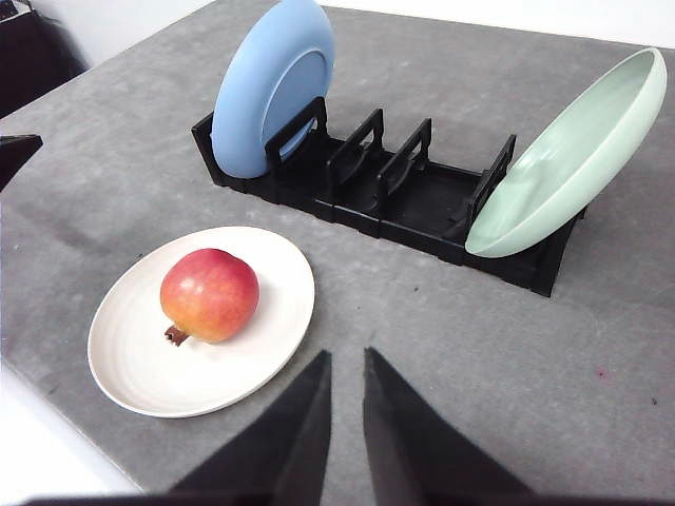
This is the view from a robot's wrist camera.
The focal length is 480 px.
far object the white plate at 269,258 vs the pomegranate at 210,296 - The white plate.
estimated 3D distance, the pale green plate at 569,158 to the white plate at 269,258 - 29.3 cm.
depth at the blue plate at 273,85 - 44.4 cm.
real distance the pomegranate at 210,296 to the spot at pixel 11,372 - 21.5 cm.
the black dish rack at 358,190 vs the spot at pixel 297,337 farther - The black dish rack at 358,190.
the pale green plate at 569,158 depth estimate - 43.0 cm.
